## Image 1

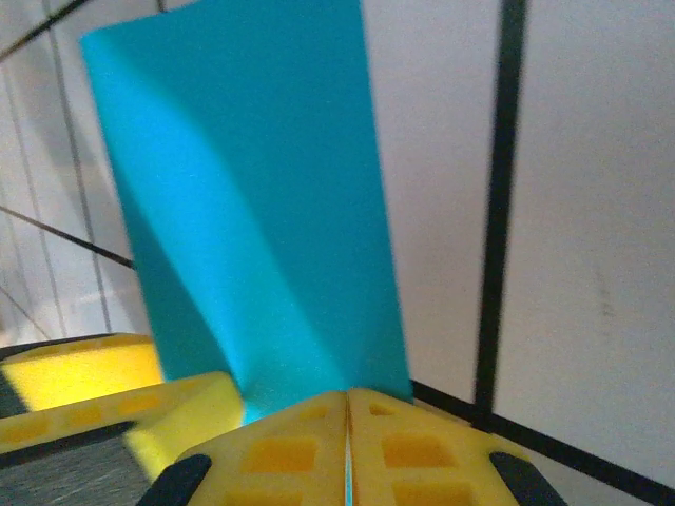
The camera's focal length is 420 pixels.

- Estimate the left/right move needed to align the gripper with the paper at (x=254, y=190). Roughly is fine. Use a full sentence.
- Relative to the jaws, the side-to-side position of the paper at (x=254, y=190) is 22 millimeters to the left.
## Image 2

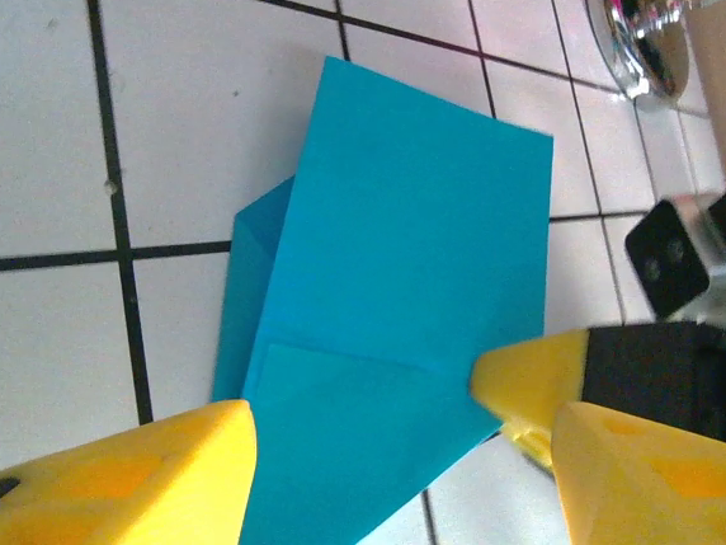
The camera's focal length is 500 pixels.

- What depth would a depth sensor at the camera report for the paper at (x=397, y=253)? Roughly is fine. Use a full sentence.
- In this image, the depth of the paper at (x=397, y=253) is roughly 171 millimeters.
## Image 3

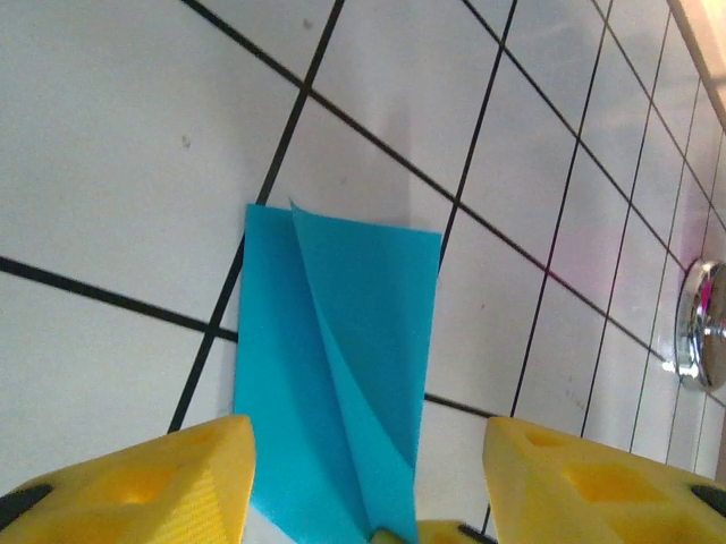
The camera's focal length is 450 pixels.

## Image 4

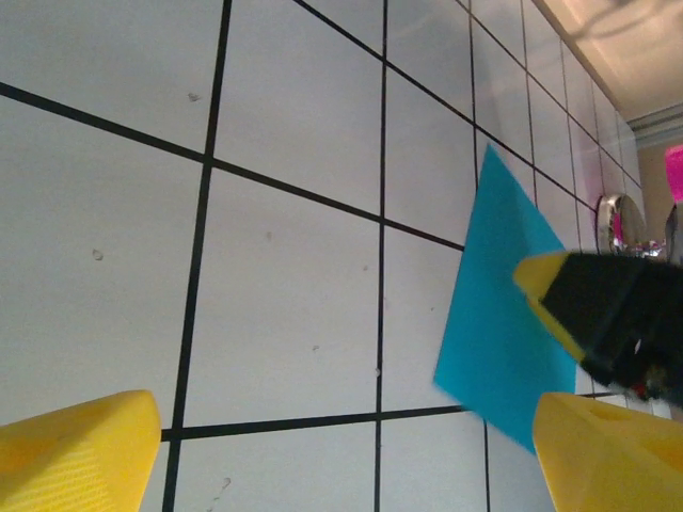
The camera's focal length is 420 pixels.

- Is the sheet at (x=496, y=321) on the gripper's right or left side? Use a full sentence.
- For alignment with the sheet at (x=496, y=321), the direction of travel is right.
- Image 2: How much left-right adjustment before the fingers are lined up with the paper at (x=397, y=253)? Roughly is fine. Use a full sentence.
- Centering the tool tip on the paper at (x=397, y=253) calls for a sideways translation of 1 millimeter to the left.
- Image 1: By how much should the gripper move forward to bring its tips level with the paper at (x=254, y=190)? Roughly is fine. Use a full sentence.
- Only counting the approach direction, the paper at (x=254, y=190) is forward of the fingertip plane by 31 millimeters.
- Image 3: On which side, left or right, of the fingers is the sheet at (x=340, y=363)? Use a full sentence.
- The lateral correction needed for the sheet at (x=340, y=363) is to the left.
